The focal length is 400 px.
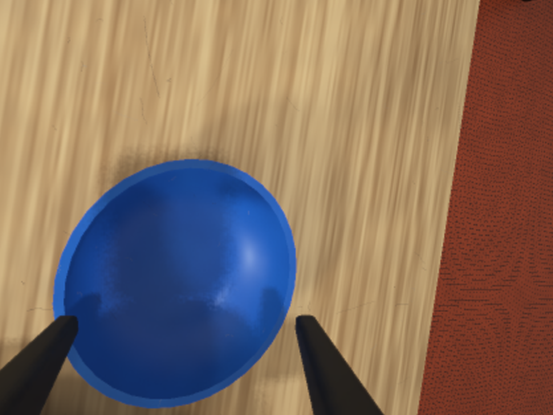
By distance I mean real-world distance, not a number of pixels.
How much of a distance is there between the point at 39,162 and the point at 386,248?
0.539 ft

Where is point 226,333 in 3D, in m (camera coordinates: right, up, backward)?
(-0.020, -0.048, -0.161)

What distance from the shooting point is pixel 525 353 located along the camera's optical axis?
157.9 centimetres

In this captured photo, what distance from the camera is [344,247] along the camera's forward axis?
0.655 feet

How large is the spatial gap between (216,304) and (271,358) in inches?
1.70

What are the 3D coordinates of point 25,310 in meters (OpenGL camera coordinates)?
(-0.087, -0.036, -0.135)

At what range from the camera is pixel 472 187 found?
1.311 m

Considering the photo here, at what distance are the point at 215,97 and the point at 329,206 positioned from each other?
0.245ft

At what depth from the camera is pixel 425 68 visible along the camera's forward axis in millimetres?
206

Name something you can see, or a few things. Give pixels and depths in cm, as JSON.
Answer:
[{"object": "bowl", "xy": [175, 283], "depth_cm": 15.6}]

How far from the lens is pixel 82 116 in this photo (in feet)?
0.429

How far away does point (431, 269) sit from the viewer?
232 mm

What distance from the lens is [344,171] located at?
19.2 cm

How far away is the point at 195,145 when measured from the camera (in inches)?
6.04
